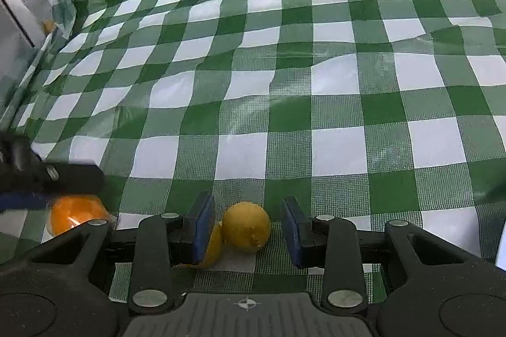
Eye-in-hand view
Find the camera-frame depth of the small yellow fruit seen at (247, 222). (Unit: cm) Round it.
16 cm
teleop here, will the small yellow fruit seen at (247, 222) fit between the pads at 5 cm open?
Yes
